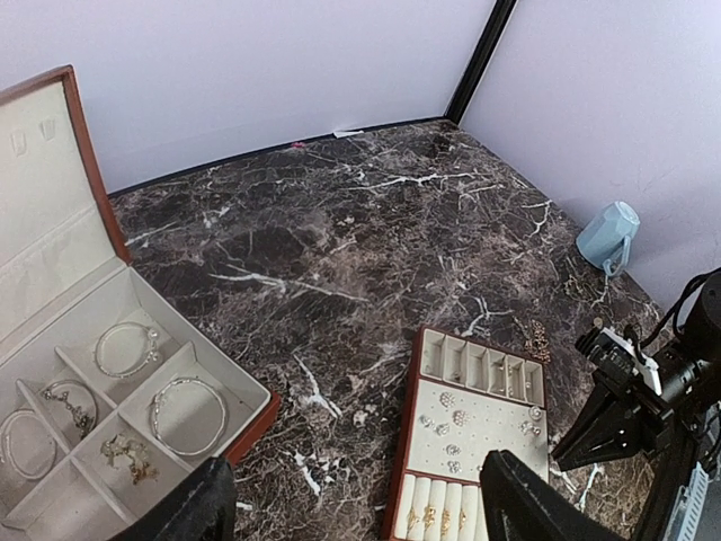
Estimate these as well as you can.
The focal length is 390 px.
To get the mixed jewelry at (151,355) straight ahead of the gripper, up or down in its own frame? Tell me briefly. Shift down.
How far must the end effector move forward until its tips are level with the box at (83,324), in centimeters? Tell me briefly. That'd be 16.7 centimeters.
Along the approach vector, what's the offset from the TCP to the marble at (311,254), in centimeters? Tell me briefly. About 34.6 centimeters.
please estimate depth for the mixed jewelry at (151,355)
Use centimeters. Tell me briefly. Estimated at 30.1 centimeters.
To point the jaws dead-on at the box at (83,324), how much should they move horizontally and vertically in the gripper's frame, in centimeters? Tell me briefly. Move 23.0 centimeters left and 6.3 centimeters down.
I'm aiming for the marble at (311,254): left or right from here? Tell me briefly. I'd say left.
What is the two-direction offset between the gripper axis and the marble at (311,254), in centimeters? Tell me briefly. Shift 5.0 centimeters left and 7.2 centimeters down.
